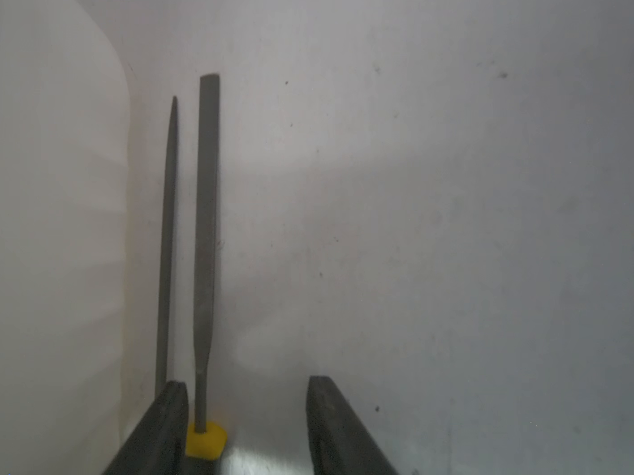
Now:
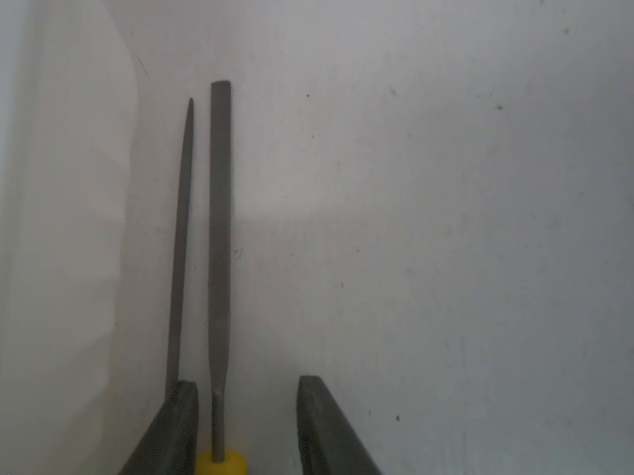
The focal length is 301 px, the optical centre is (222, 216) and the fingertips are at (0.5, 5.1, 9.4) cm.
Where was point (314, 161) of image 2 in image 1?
[293, 150]
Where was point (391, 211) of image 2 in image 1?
[373, 198]
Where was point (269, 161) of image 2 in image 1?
[248, 153]
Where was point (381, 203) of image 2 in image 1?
[362, 191]
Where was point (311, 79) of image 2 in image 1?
[291, 66]
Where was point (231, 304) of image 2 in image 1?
[215, 291]
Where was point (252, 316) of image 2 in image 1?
[233, 304]
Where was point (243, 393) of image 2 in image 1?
[226, 374]
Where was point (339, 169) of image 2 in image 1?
[319, 157]
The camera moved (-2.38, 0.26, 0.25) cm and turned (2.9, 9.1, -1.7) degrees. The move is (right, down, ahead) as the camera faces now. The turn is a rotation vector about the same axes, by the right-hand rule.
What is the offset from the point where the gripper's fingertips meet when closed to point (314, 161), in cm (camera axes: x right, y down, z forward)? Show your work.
Match in image 1: (293, 150)
Lens distortion: small
Corrected for the turn = (293, 150) rotated by (-2.9, -9.1, 1.7) degrees = (245, 169)
Disparity in x = 245 − 314 = -69 px
Pixels from centre = 245 − 222 = 23 px
Depth = (focal length × move right − pixels from centre × move ahead) / disparity = (301 × (-2.38) − 23 × 0.25) / (-69) = (-716.38 − 5.75) / (-69) = -722.13 / (-69) = 10.5 cm
Right of the camera = (x − centre x) × depth / focal length = (314 − 222) × 10.5 / 301 = 3.2 cm
Down from the camera = (y − centre y) × depth / focal length = (161 − 216) × 10.5 / 301 = -1.9 cm
Offset = (right, down, depth) − fingertips = (3.2, -1.9, 10.5) − (0.5, 5.1, 9.4) = (2.7, -7.0, 1.1) cm
Would the fingertips close on that exact spot? no
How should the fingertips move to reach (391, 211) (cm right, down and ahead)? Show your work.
Match in image 1: (373, 198)
Lens distortion: small
Corrected for the turn = (373, 198) rotated by (-2.9, -9.1, 1.7) degrees = (317, 217)
Disparity in x = 317 − 391 = -74 px
Pixels from centre = 317 − 222 = 95 px
Depth = (focal length × move right − pixels from centre × move ahead) / disparity = (301 × (-2.38) − 95 × 0.25) / (-74) = (-716.38 − 23.75) / (-74) = -740.13 / (-74) = 10.0 cm
Right of the camera = (x − centre x) × depth / focal length = (391 − 222) × 10.0 / 301 = 5.6 cm
Down from the camera = (y − centre y) × depth / focal length = (211 − 216) × 10.0 / 301 = -0.2 cm
Offset = (right, down, depth) − fingertips = (5.6, -0.2, 10.0) − (0.5, 5.1, 9.4) = (5.1, -5.3, 0.6) cm
Would the fingertips close on that exact spot? no
